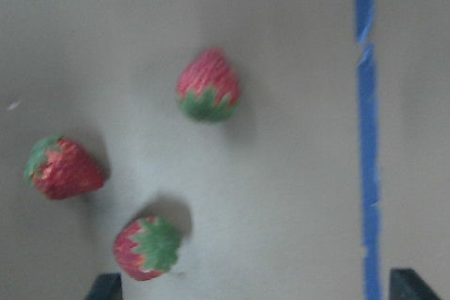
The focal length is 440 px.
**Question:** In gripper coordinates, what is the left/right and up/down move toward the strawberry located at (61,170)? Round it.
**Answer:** Left: 9 cm and up: 3 cm

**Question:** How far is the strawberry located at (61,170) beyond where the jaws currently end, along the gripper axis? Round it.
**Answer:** 6 cm

